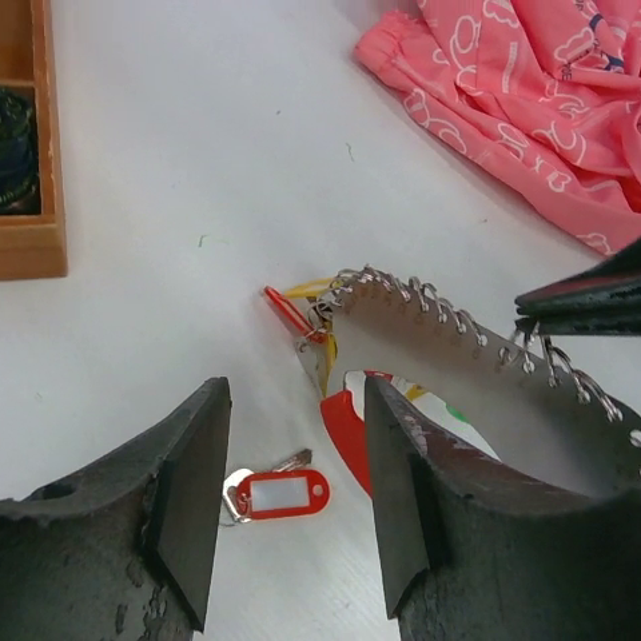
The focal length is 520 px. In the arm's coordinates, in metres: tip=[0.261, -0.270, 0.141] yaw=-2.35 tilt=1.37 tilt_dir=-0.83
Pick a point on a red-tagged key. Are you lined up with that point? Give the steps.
Red-tagged key: pixel (299, 493)
Going straight down, the gripper lands at: (232, 474)
Offset right in the image ~ 0.034 m
Offset up in the image ~ -0.007 m
Image right, in the arm's axes = (cos(yaw), sin(yaw)) = (cos(-2.35), sin(-2.35)) = (-0.703, -0.711)
Image up, in the arm's axes = (-sin(yaw), cos(yaw)) = (0.711, -0.703)
Move = offset right * image right + offset up * image up = 0.034 * (-0.703, -0.711) + (-0.007) * (0.711, -0.703) = (-0.029, -0.019) m
New position = tip + move = (0.261, -0.270) + (-0.029, -0.019) = (0.232, -0.289) m
Distance to move = sqrt((-0.029)**2 + (-0.019)**2) = 0.035 m
Lined up (within 0.02 m)? 0.035 >= 0.02, so no
